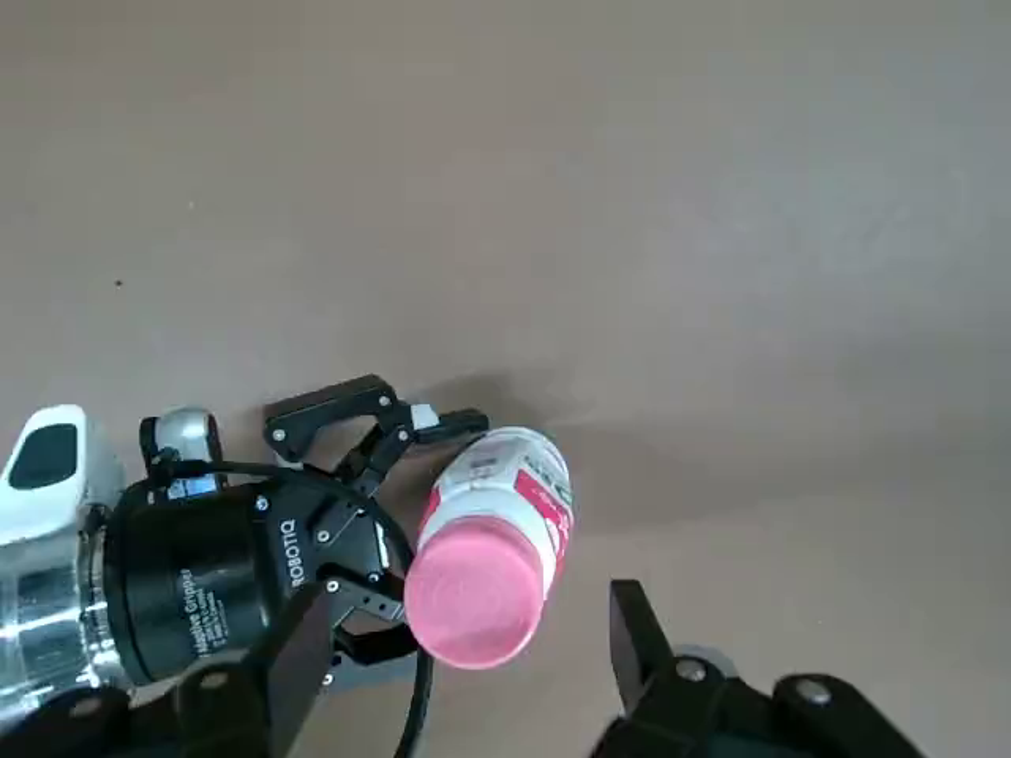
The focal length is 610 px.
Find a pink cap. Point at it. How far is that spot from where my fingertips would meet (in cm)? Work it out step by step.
Where the fingertips would meet: pixel (474, 596), depth ≈ 15.6 cm
Pink cap: pixel (476, 583), depth ≈ 16.8 cm
Forward = object depth - fingertip depth = 16.8 - 15.6 = 1.2 cm
Right of the fingertips ≈ 0.0 cm
Down from the fingertips ≈ 0.1 cm
Straight-line distance = √(forward² + right² + down²) = √(1.2² + 0.0² + 0.1²) = 1.2 cm
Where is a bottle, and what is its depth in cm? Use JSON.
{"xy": [496, 525], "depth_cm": 18.0}
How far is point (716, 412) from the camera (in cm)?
35.8
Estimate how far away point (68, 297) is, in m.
0.39
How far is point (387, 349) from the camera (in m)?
0.37
